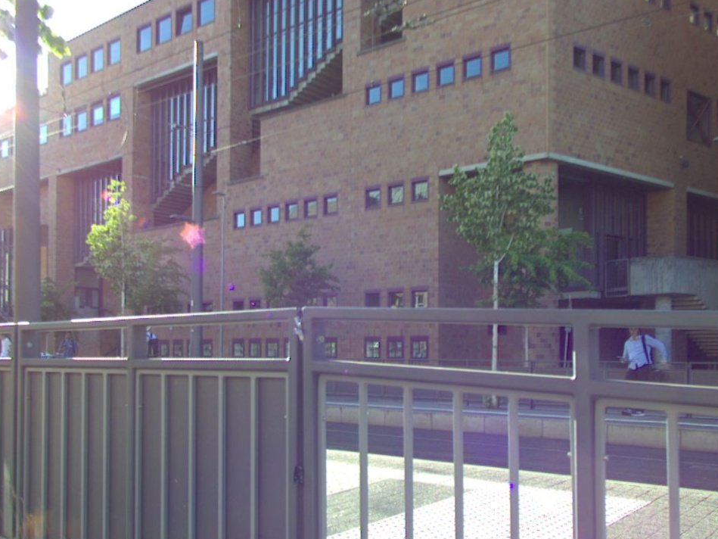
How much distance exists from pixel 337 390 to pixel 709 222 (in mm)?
27234

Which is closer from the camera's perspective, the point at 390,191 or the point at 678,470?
the point at 678,470

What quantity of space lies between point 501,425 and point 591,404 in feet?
9.91

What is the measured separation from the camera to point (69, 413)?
15882 mm

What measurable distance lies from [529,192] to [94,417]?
33.4 ft

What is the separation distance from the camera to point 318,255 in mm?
34701

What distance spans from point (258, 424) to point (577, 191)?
25567 millimetres

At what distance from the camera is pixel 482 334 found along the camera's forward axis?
109ft

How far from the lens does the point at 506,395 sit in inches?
606

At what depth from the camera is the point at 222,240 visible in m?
38.9

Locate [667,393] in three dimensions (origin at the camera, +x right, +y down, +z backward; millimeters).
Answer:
(5440, 2152, -13648)

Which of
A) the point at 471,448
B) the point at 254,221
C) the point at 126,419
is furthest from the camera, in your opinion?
the point at 254,221

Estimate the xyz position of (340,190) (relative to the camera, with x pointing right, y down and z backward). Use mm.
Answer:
(-887, -3422, -34352)

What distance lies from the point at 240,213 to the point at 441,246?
11.7 meters

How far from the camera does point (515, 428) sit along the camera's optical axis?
12.0 metres

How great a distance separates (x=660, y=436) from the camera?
10.8 m

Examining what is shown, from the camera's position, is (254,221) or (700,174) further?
(254,221)

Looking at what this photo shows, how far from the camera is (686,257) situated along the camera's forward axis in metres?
30.6

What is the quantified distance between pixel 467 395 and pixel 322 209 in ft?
66.1

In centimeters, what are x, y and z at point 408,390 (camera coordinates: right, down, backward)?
(109, 260, -1666)

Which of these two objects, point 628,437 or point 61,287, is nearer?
point 628,437

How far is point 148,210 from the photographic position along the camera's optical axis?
44913mm

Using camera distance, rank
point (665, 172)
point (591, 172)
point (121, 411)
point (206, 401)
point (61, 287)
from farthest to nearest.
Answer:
1. point (61, 287)
2. point (665, 172)
3. point (591, 172)
4. point (121, 411)
5. point (206, 401)
